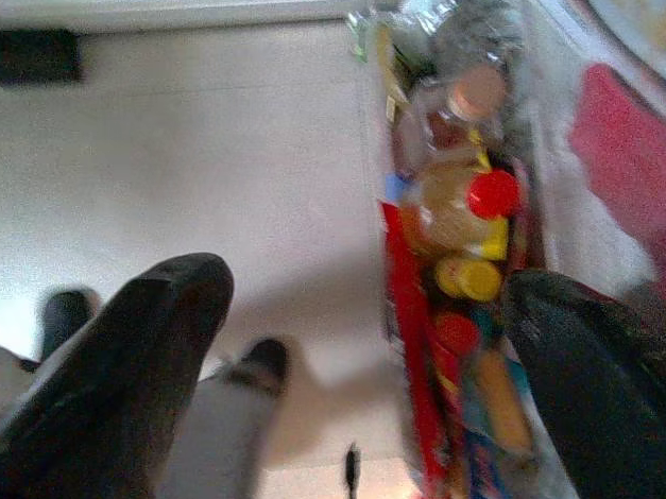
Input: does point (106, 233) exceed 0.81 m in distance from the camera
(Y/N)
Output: N
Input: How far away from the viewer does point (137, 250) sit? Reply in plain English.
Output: 0.645 m, roughly.
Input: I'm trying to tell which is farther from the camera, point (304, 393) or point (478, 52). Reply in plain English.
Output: Probably point (304, 393).
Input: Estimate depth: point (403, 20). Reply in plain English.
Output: Somewhere near 0.438 m.
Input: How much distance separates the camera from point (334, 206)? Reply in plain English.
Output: Looks like 0.657 m.
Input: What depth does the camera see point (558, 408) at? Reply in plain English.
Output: 0.079 m, roughly.
